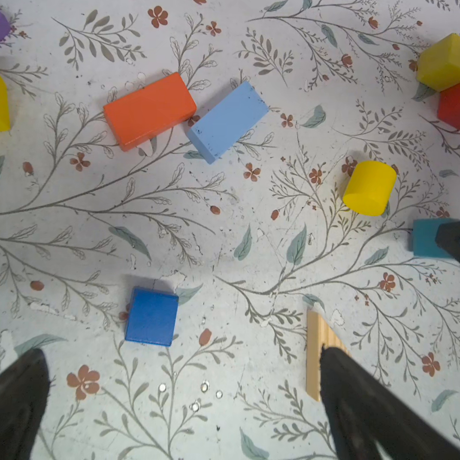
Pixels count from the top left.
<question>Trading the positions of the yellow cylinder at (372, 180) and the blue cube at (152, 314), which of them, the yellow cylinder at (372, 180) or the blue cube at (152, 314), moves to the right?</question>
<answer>The blue cube</answer>
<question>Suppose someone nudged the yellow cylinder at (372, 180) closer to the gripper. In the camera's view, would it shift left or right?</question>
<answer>Left</answer>
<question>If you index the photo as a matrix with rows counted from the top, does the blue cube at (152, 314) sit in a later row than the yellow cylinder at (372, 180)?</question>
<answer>Yes</answer>
